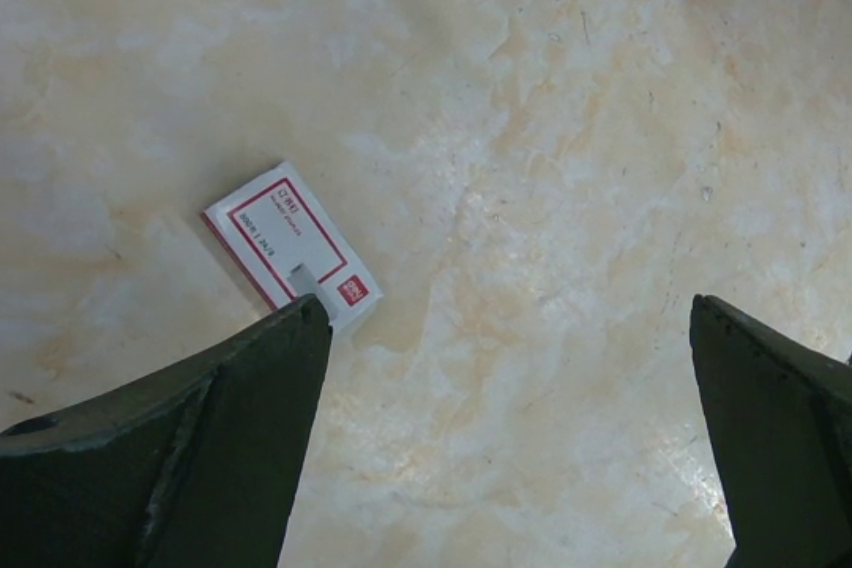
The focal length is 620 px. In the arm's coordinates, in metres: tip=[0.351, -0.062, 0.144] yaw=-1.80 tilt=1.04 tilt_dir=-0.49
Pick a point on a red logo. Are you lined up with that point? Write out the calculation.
Red logo: pixel (352, 289)
Going straight down, the gripper lands at: (389, 311)
Offset right in the picture ≈ -0.019 m
Offset up in the picture ≈ 0.009 m
Picture right, in the arm's axes = (cos(yaw), sin(yaw)) = (cos(-1.80), sin(-1.80)) = (-0.227, -0.974)
Picture up, in the arm's axes = (-sin(yaw), cos(yaw)) = (0.974, -0.227)
Move = offset right * picture right + offset up * picture up = -0.019 * (-0.227, -0.974) + 0.009 * (0.974, -0.227) = (0.013, 0.016) m
Target = tip + move = (0.351, -0.062) + (0.013, 0.016) = (0.364, -0.046) m
Distance to move = sqrt(0.013^2 + 0.016^2) = 0.021 m
Lined up (within 0.02 m)? 0.021 >= 0.02, so no
